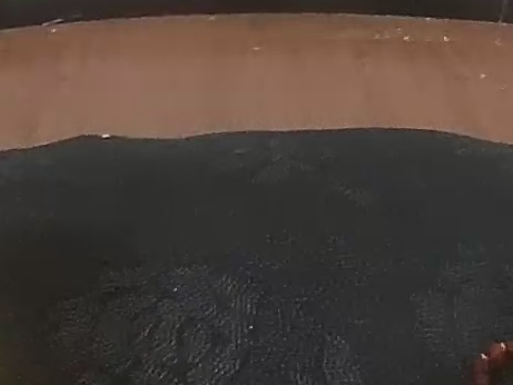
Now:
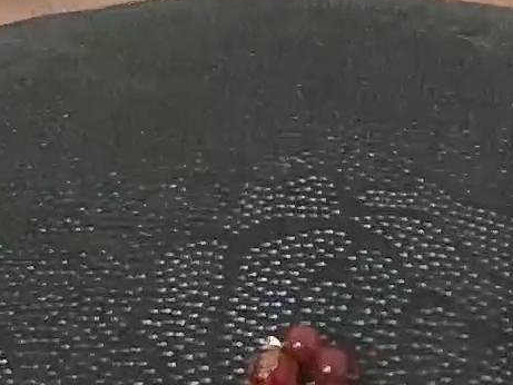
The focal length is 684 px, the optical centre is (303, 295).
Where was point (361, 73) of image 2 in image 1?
[479, 197]
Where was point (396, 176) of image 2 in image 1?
[512, 255]
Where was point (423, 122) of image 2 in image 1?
out of view
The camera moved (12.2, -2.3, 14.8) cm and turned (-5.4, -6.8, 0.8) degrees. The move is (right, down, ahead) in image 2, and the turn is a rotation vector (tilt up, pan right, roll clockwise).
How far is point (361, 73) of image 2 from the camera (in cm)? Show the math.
In image 1: (479, 197)
Lens distortion: too large to triangulate
Depth by eye ≈ 20.0 cm
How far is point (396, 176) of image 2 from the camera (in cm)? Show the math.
In image 1: (512, 255)
Lens distortion: too large to triangulate
Depth by eye ≈ 17.2 cm
